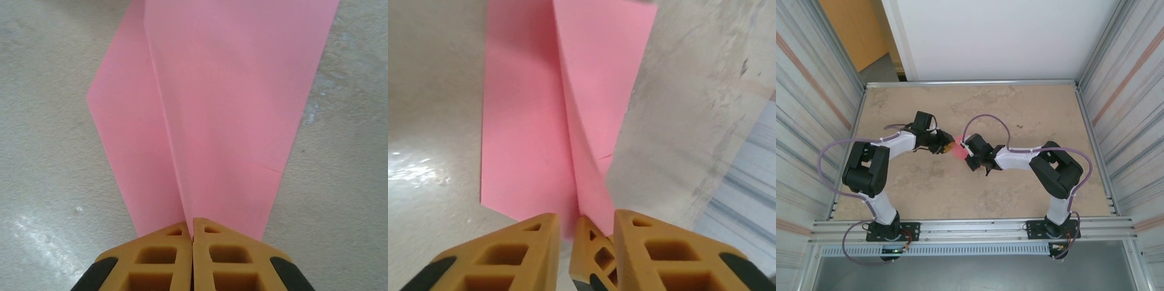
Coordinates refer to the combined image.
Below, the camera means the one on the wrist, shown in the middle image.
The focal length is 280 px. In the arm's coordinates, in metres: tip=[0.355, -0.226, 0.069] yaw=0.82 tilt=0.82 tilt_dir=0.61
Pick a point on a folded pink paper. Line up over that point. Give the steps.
Folded pink paper: pixel (528, 130)
Where the gripper would land: (499, 151)
Error right in the picture ≈ 0.016 m
Error up in the picture ≈ 0.004 m
Picture right, in the arm's axes = (cos(yaw), sin(yaw)) = (cos(0.82), sin(0.82)) = (0.682, 0.731)
Picture up, in the arm's axes = (-sin(yaw), cos(yaw)) = (-0.731, 0.682)
Move = error right × picture right + error up × picture up = 0.016 × (0.682, 0.731) + 0.004 × (-0.731, 0.682) = (0.008, 0.014) m
Goal = tip + move = (0.355, -0.226) + (0.008, 0.014) = (0.363, -0.212) m
Length of the move = √(0.008² + 0.014²) = 0.016 m
Lined up to begin with (within 0.02 m)? 0.016 < 0.02, so yes
